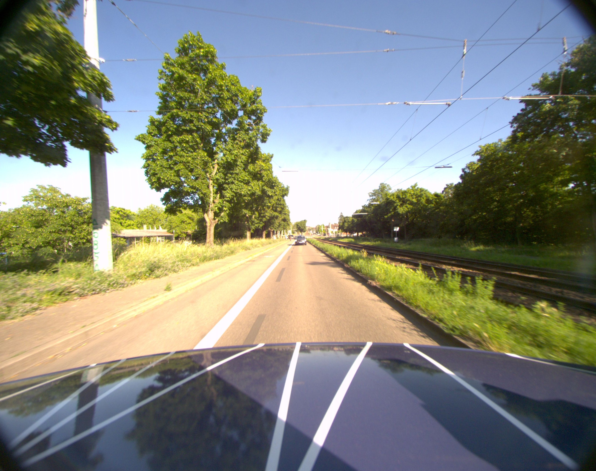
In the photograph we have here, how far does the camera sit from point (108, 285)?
575 centimetres

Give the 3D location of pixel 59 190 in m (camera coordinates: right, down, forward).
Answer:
(-30.25, -6.02, 26.40)

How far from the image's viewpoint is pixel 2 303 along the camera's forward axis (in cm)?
419

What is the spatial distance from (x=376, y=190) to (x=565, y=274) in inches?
2133

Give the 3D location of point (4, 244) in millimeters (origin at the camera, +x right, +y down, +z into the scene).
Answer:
(-32328, 684, 22964)

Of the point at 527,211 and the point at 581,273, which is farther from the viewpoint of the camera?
the point at 527,211

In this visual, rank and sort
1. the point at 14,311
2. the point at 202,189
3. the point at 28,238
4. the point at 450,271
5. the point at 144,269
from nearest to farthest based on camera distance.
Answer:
the point at 14,311
the point at 144,269
the point at 450,271
the point at 202,189
the point at 28,238

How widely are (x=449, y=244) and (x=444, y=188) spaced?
19.7 metres

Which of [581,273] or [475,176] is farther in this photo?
[475,176]

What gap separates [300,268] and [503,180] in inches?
982

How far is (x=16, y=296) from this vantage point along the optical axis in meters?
4.52

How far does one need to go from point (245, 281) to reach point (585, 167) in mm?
20309

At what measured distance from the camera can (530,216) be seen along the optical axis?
84.8ft

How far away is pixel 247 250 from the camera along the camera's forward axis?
21218mm

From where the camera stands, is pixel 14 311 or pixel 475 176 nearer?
pixel 14 311

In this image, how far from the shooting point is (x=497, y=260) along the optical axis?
420 inches

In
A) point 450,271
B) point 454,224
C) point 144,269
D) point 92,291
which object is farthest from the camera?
point 454,224

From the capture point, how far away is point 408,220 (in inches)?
1964

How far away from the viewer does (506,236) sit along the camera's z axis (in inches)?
971

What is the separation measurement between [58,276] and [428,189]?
49758 millimetres

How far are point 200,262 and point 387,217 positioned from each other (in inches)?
1601

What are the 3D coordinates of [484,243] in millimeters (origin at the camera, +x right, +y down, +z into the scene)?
(24808, 709, 27966)

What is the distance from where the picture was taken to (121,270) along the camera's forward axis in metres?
6.98
